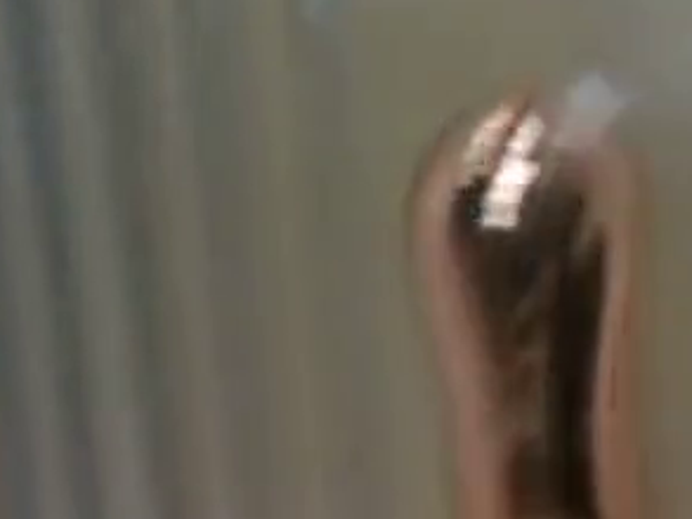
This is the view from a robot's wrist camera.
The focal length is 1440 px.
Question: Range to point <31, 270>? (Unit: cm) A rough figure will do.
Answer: 47 cm

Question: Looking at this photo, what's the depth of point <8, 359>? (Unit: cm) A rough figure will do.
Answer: 47 cm

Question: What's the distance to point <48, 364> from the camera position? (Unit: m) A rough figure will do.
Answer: 0.48 m

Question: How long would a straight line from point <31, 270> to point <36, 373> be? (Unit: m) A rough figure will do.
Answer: 0.03 m

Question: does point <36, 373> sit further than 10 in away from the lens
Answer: yep

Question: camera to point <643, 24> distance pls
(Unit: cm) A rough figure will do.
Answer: 35 cm

